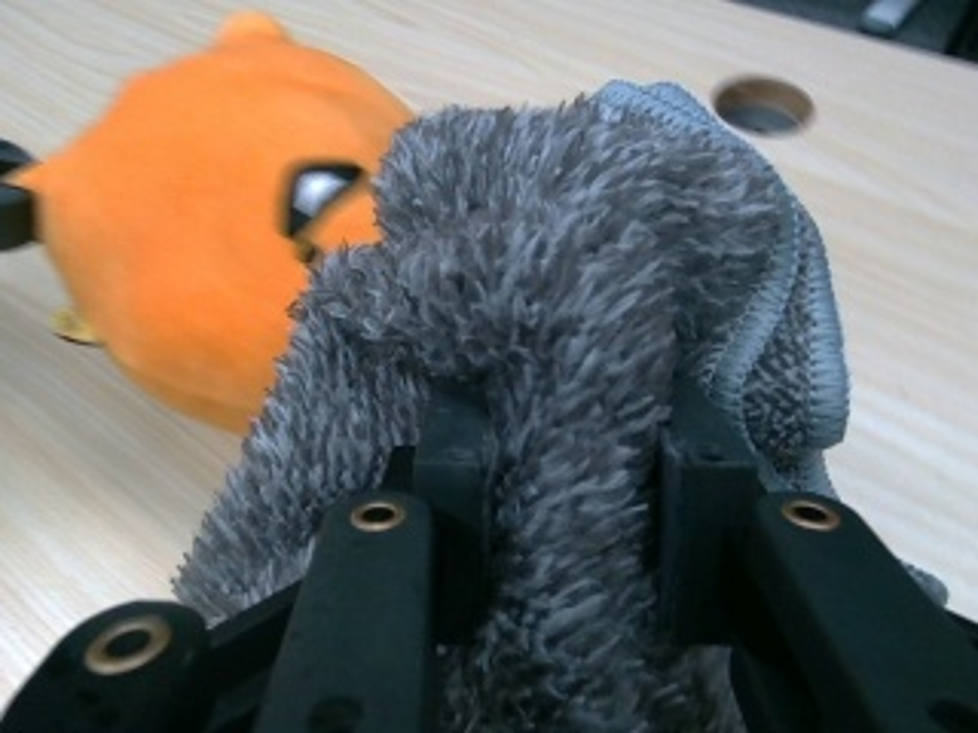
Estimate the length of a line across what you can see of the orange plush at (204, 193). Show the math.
True size ≈ 10.4 cm
Edge pixels: (105, 340), (304, 46)
Size in the image = √((304 - 105)² + (340 - 46)²) = 355 px
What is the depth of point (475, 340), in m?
0.09
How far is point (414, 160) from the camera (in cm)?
9.7
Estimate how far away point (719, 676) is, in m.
0.09
